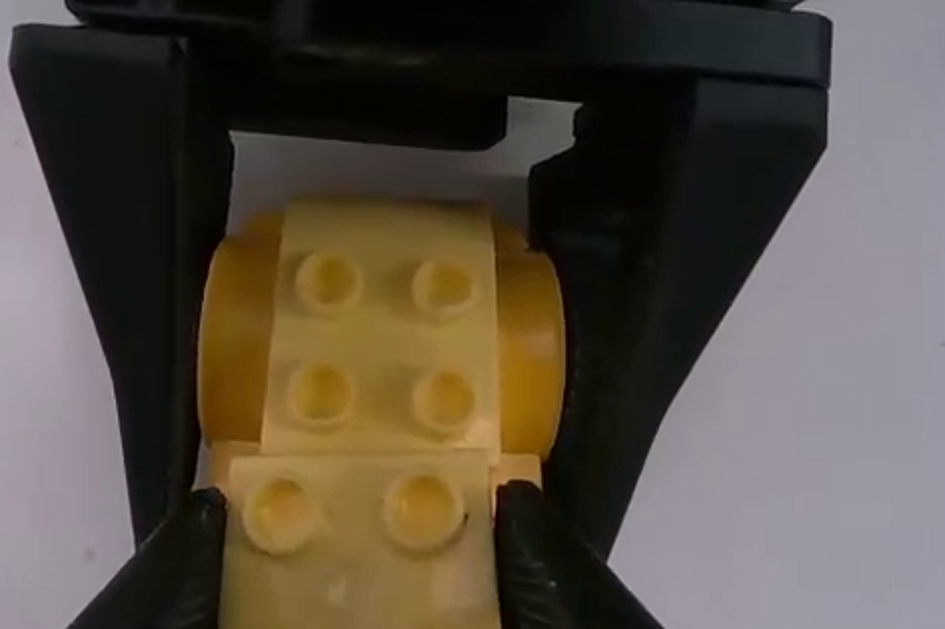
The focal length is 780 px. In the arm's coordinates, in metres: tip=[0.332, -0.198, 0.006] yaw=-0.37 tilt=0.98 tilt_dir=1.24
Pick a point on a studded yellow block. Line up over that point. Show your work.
Studded yellow block: at (366, 584)
Where the gripper would land: (368, 530)
Offset right in the image ≈ 0.000 m
Offset up in the image ≈ -0.006 m
Image right, in the arm's axes = (cos(yaw), sin(yaw)) = (cos(-0.37), sin(-0.37)) = (0.932, -0.362)
Image up, in the arm's axes = (-sin(yaw), cos(yaw)) = (0.362, 0.932)
Move = offset right * image right + offset up * image up = 0.000 * (0.932, -0.362) + (-0.006) * (0.362, 0.932) = (-0.002, -0.006) m
Target = tip + move = (0.332, -0.198) + (-0.002, -0.006) = (0.330, -0.204) m
Distance to move = sqrt((-0.002)^2 + (-0.006)^2) = 0.006 m
Already lined up (within 0.02 m)? 0.006 < 0.02, so yes
